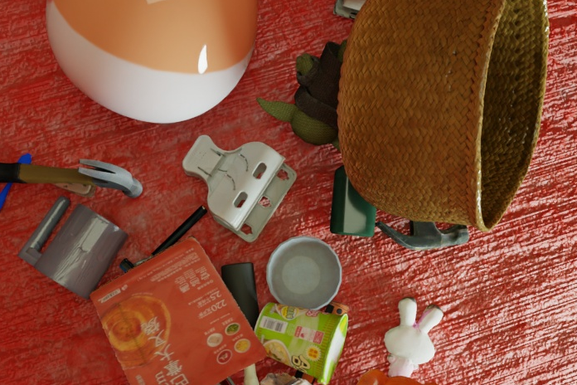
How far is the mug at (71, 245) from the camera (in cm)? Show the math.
Opposite edges: (38, 224), (108, 268)
Physical size across the line of sight ≈ 11.1 cm
Size in the image = √((108 - 38)² + (268 - 224)²) = 83 px
Focal length ≈ 760 px
Distance from the camera = focal length × physical size / size in the image = 760 × 11.1 / 83 = 101.6 cm
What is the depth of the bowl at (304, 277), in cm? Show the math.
Opposite edges: (266, 271), (342, 271)
Physical size across the line of sight ≈ 10.8 cm
Size in the image = 342 - 266 = 76 px
Distance from the camera = focal length × physical size / size in the image = 760 × 10.8 / 76 = 108.0 cm
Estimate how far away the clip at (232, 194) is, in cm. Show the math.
Opposite edges: (189, 149), (277, 209)
Physical size across the line of sight ≈ 14.7 cm
Size in the image = √((277 - 189)² + (209 - 149)²) = 107 px
Distance from the camera = focal length × physical size / size in the image = 760 × 14.7 / 107 = 104.4 cm
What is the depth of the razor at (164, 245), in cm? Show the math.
Opposite edges: (121, 270), (207, 211)
Physical size across the line of sight ≈ 14.6 cm
Size in the image = √((207 - 121)² + (270 - 211)²) = 104 px
Distance from the camera = focal length × physical size / size in the image = 760 × 14.6 / 104 = 106.7 cm
